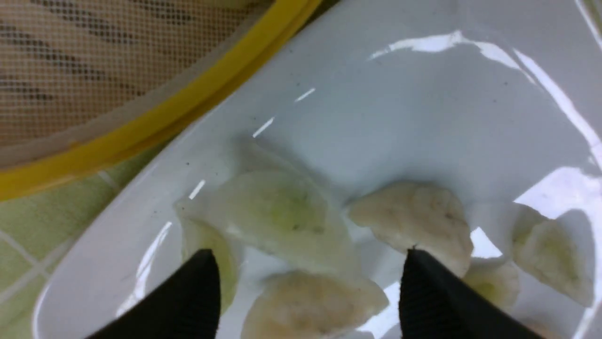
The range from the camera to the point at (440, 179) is 17cm.
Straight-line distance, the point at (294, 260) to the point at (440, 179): 7cm.
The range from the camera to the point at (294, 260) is 17cm.
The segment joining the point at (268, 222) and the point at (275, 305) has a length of 4cm.
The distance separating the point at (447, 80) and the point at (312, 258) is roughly 9cm.
